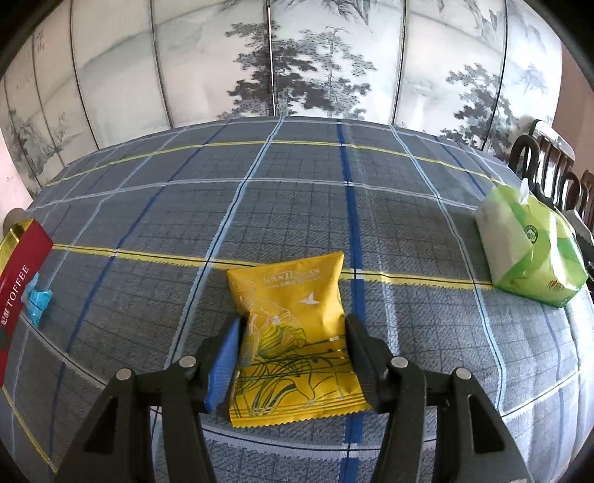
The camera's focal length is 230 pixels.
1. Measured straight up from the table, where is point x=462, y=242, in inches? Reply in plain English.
Its height is 0.0 in.
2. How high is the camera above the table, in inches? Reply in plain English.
The camera is at 4.8 in.
